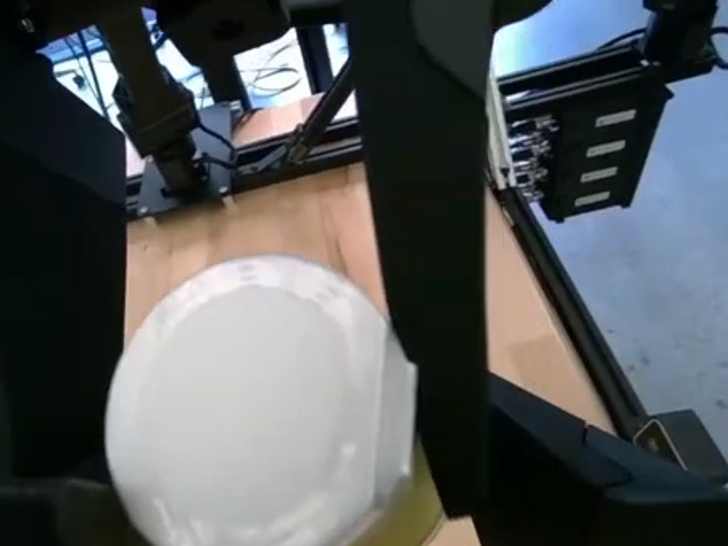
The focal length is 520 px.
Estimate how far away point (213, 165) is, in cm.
68.2
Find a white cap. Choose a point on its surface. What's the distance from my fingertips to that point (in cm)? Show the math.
Where the fingertips would meet: at (349, 380), depth ≈ 11.0 cm
White cap: at (261, 398), depth ≈ 6.3 cm
Forward = object depth − fingertip depth = 6.3 − 11.0 = -4.7 cm
Right of the fingertips ≈ -1.5 cm
Down from the fingertips ≈ -0.6 cm
Distance = √(forward² + right² + down²) = √((-4.7)² + (-1.5)² + (-0.6)²) = 5.0 cm
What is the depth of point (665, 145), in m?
1.705
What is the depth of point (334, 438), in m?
0.060
